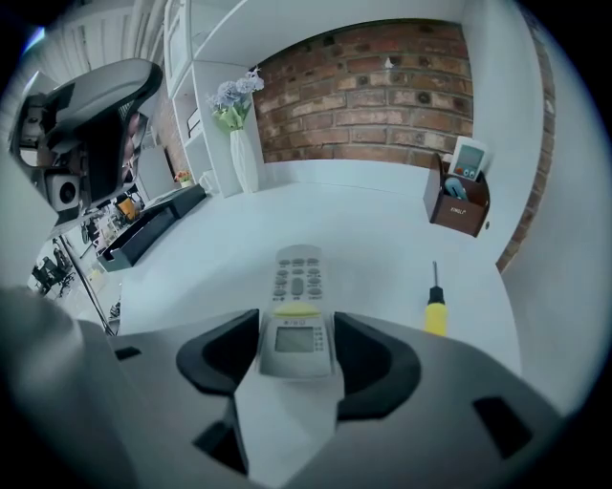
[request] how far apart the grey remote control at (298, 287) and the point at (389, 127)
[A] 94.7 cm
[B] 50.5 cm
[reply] B
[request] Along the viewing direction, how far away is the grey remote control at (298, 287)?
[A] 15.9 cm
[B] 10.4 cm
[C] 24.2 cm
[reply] B
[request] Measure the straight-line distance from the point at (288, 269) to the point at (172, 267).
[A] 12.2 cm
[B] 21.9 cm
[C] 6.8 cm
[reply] B
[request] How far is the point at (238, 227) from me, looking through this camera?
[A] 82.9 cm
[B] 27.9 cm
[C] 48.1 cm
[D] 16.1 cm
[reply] B
